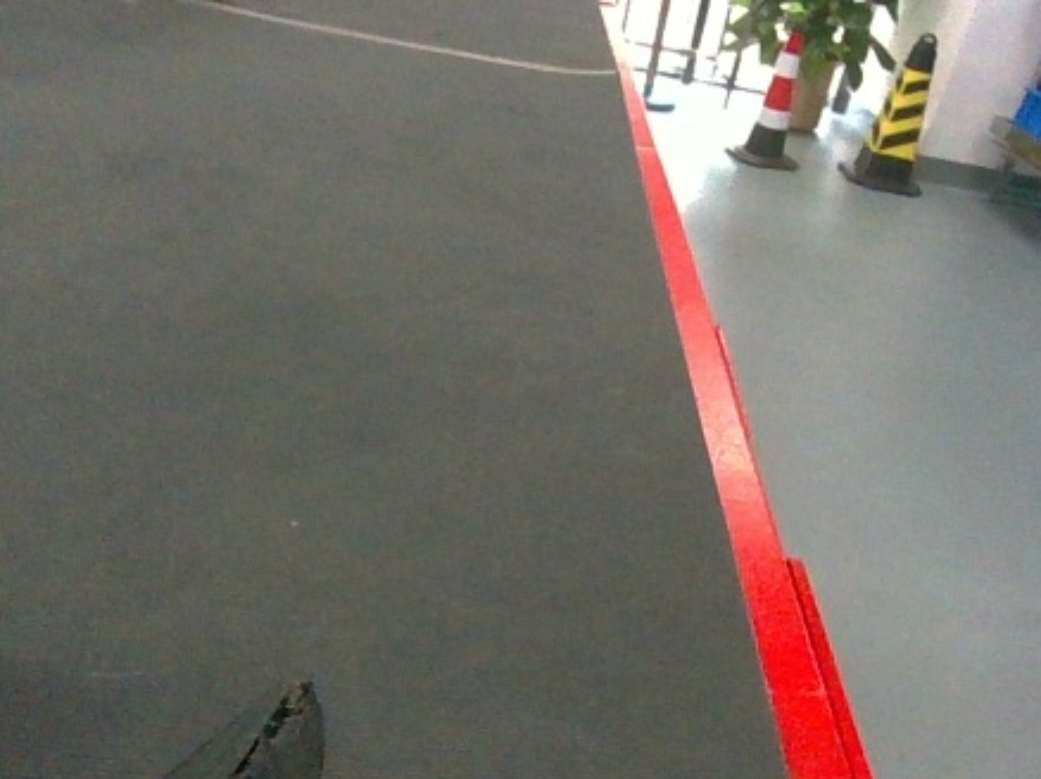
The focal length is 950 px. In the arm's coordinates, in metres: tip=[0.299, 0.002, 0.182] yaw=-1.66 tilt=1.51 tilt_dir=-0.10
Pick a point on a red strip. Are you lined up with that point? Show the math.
Red strip: at (778, 649)
Going straight down, the gripper lands: below the picture
Gap right in the picture ≈ 0.118 m
Gap up in the picture ≈ 0.251 m
Picture right, in the arm's axes = (cos(yaw), sin(yaw)) = (cos(-1.66), sin(-1.66)) = (-0.089, -0.996)
Picture up, in the arm's axes = (-sin(yaw), cos(yaw)) = (0.996, -0.089)
Move = gap right × picture right + gap up × picture up = 0.118 × (-0.089, -0.996) + 0.251 × (0.996, -0.089) = (0.239, -0.140) m
New position = tip + move = (0.299, 0.002) + (0.239, -0.140) = (0.538, -0.138) m
Distance to move = √(0.239² + (-0.140)²) = 0.277 m
Lined up (within 0.02 m)? 0.277 ≥ 0.02, so no
